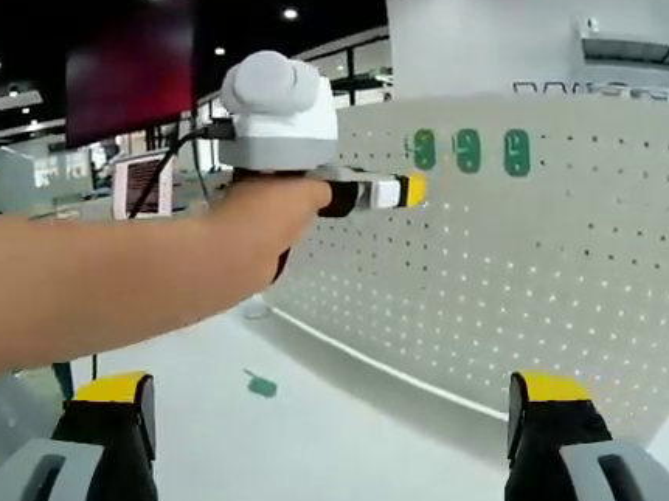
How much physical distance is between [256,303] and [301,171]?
538 mm

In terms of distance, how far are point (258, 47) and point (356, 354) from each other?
474.0 centimetres

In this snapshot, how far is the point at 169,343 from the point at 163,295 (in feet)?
1.532

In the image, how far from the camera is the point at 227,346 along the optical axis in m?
0.538

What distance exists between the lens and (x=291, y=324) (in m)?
0.611

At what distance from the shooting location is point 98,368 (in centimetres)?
43.6

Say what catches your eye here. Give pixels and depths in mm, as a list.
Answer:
- hooks (467,149): 298 mm
- plate (559,276): 261 mm

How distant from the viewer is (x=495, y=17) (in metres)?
1.937

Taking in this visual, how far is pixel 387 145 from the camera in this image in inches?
14.43

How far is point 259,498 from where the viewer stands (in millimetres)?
259

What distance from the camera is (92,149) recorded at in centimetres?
438.0

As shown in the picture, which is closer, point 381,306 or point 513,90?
point 381,306

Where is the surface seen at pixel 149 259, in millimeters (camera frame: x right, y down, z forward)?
(-92, 6, 145)

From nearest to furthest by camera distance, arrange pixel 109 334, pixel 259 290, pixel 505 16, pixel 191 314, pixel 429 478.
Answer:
pixel 109 334 → pixel 191 314 → pixel 259 290 → pixel 429 478 → pixel 505 16

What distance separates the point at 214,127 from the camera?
7.37 inches

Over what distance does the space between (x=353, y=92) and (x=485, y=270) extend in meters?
4.046

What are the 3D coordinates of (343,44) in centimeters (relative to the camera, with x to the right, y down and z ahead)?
(12.7, -265.6, 363.0)

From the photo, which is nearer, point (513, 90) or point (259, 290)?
point (259, 290)
